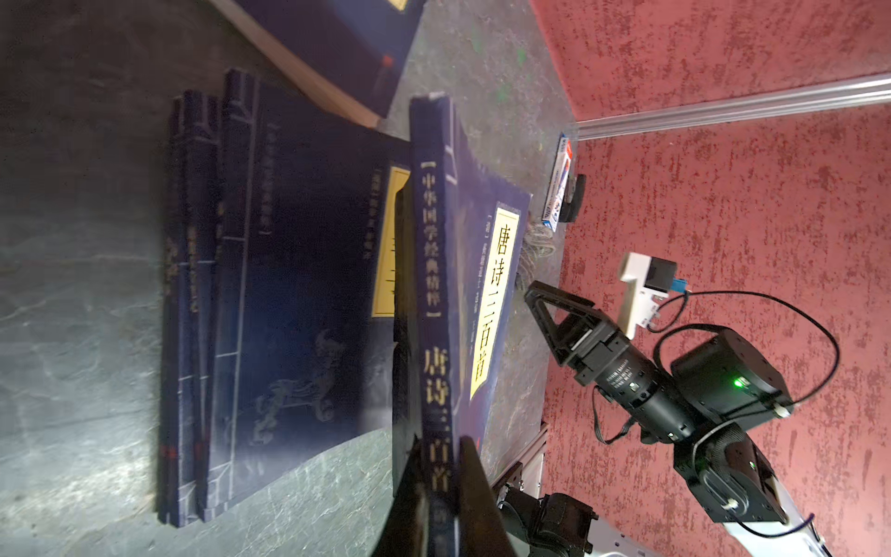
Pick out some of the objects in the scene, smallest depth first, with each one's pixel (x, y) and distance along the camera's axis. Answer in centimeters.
black plastic object: [587, 341], 31.5 cm
black plastic object: [570, 209], 69.6 cm

